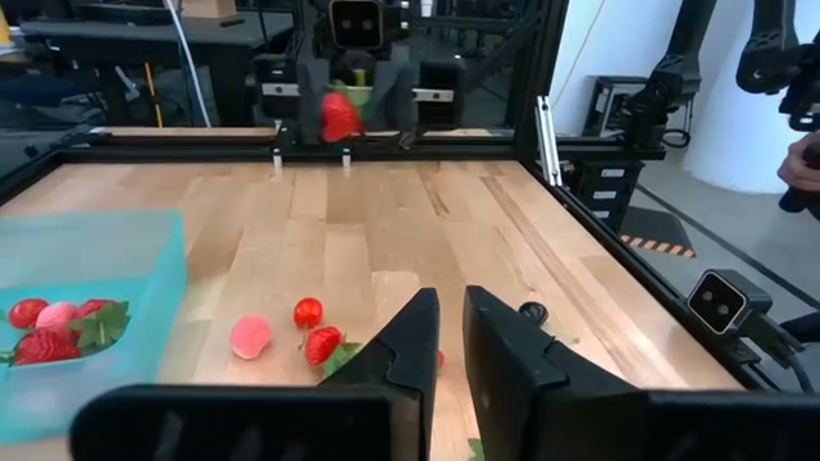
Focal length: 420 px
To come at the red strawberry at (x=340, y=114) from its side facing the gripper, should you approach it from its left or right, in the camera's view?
Right
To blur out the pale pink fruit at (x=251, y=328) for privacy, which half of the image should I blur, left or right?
Left
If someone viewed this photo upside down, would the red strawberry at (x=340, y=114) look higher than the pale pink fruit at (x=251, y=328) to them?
No
